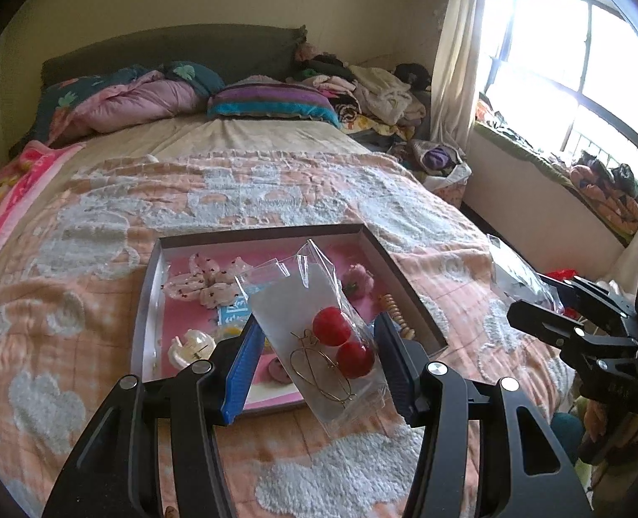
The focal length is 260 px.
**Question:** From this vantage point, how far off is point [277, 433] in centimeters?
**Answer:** 18.5 centimeters.

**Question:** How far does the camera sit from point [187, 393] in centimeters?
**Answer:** 6.2 centimeters.

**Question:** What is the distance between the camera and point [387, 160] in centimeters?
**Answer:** 73.6 centimeters.

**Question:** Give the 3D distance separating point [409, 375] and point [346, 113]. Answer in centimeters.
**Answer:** 165.9 centimeters.

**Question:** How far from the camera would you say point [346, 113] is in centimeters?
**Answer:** 142.9 centimeters.

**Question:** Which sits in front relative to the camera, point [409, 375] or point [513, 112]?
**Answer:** Point [409, 375].

